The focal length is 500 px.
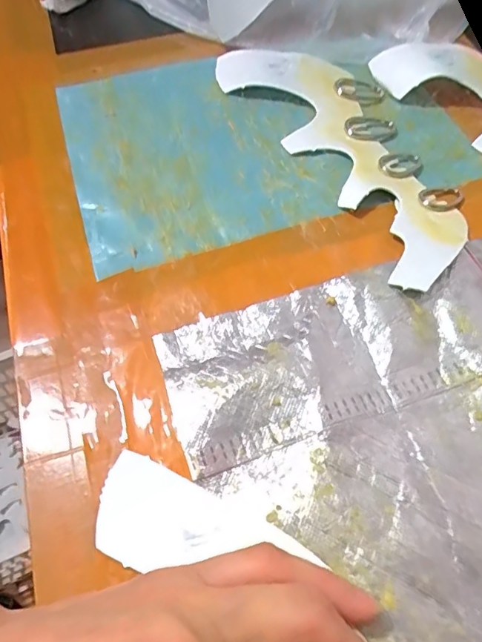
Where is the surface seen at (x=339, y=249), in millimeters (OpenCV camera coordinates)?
(53, -38, 270)

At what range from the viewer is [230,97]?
34.5cm

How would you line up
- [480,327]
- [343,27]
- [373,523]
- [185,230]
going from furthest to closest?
[343,27], [185,230], [480,327], [373,523]

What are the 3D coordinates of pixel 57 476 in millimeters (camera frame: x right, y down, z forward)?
(-74, 63, 204)

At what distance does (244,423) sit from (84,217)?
14.8cm

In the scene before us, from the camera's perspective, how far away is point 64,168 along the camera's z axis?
29.1 cm

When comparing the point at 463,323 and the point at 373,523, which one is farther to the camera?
the point at 463,323

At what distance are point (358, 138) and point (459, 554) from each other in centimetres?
23.8

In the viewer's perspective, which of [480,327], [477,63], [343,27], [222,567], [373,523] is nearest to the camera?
[222,567]

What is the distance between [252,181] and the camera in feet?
0.958

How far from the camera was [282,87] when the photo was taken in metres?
0.333

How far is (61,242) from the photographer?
0.270 metres

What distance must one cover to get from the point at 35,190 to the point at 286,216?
0.464 feet

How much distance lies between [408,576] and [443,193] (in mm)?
201

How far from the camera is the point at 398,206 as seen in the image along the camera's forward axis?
279 millimetres

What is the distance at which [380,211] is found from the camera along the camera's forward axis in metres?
0.283

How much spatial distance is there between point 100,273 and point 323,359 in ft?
0.411

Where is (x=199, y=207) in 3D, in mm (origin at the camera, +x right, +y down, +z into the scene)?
(-24, -64, 286)

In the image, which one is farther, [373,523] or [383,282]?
[383,282]

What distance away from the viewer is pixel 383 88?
0.340m

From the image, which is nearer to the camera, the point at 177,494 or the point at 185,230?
the point at 177,494

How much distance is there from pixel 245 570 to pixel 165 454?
6.2 cm

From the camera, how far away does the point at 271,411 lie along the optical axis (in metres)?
0.221
